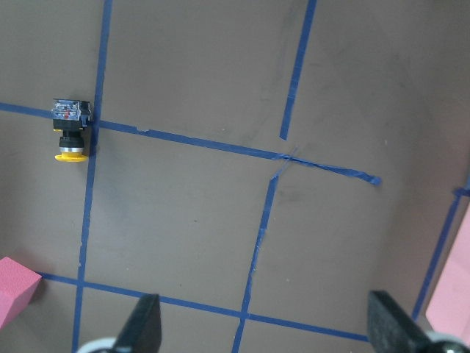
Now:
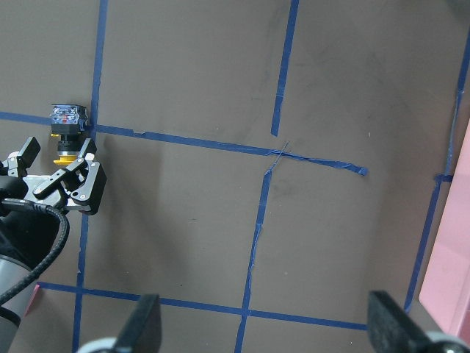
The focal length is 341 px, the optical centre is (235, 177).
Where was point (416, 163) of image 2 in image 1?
[434, 175]
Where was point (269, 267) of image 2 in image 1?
[270, 273]
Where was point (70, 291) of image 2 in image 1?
[71, 283]
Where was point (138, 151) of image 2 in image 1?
[141, 149]
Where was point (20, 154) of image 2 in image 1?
moved
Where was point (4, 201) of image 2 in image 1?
moved
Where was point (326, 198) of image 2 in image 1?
[334, 207]
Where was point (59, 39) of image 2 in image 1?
[62, 29]
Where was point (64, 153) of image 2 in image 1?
[66, 149]
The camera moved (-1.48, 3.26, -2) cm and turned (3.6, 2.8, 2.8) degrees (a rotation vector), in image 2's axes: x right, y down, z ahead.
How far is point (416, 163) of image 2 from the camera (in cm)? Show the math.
Match in image 1: (434, 175)
Lens distortion: small
Without the rotation = (434, 175) rotated by (-3.6, -2.8, -2.8) degrees = (413, 187)
Disparity in y = 187 − 163 = 24 px
Pixels from centre = 187 − 177 = 10 px
Depth = (focal length × move down − pixels from centre × move ahead) / disparity = (341 × 3.26 − 10 × (-2)) / 24 = (1111.66 − (-20)) / 24 = 1131.66 / 24 = 47.2 cm
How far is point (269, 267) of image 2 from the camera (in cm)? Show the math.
Match in image 1: (270, 273)
Lens distortion: small
Without the rotation = (270, 273) rotated by (-3.6, -2.8, -2.8) degrees = (259, 295)
Disparity in y = 295 − 267 = 28 px
Pixels from centre = 295 − 177 = 118 px
Depth = (focal length × move down − pixels from centre × move ahead) / disparity = (341 × 3.26 − 118 × (-2)) / 28 = (1111.66 − (-236)) / 28 = 1347.66 / 28 = 48.1 cm
